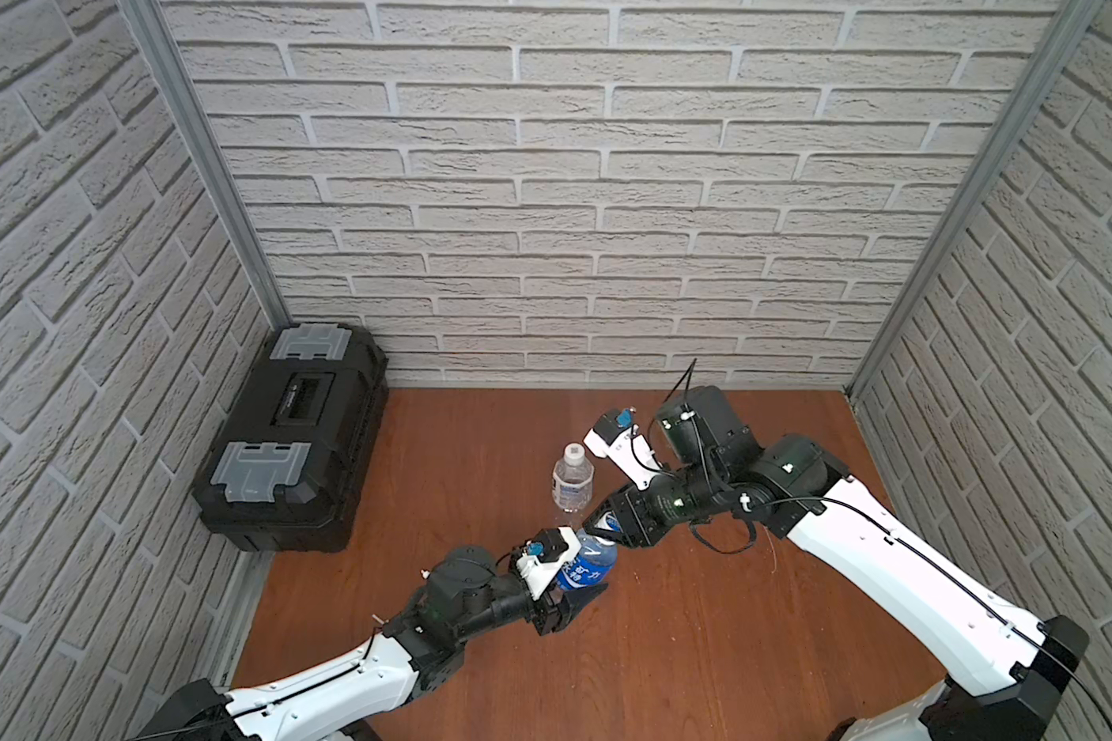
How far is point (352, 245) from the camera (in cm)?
101.4
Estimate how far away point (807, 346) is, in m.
1.189
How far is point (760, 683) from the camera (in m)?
0.850
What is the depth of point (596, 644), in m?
0.887
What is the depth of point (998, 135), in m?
0.845
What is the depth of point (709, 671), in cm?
86.0
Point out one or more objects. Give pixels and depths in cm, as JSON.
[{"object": "clear labelled standing bottle", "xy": [573, 482], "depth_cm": 87.1}, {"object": "black plastic toolbox", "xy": [287, 468], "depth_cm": 87.0}]
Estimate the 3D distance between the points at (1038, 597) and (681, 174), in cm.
80.7
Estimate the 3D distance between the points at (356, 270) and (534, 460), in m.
0.483
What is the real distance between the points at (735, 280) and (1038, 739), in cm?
84.8
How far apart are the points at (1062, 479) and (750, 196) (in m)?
0.602
